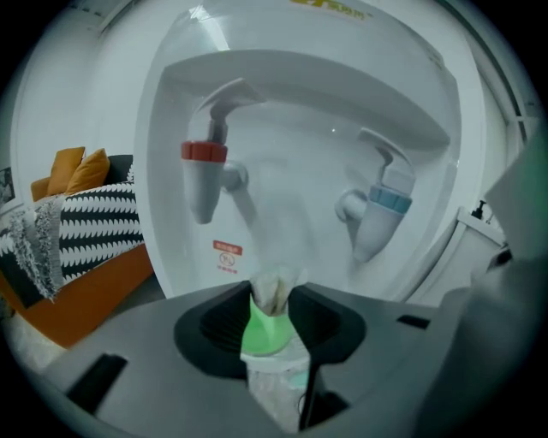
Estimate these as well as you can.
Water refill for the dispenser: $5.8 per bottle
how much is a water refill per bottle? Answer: A water refill costs $5.8 per bottle.
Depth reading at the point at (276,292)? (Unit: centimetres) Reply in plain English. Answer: From the lens, the point at (276,292) is about 9.1 cm away.
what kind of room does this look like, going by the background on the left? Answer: a bedroom
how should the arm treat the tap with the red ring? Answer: carefully, it may run hot
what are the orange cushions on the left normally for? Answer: resting or leaning on
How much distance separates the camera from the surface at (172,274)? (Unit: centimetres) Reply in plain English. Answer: In this image, the depth of the surface at (172,274) is roughly 13.0 cm.
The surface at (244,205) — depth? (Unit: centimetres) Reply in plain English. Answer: The distance from the camera to the surface at (244,205) is 11.7 cm.
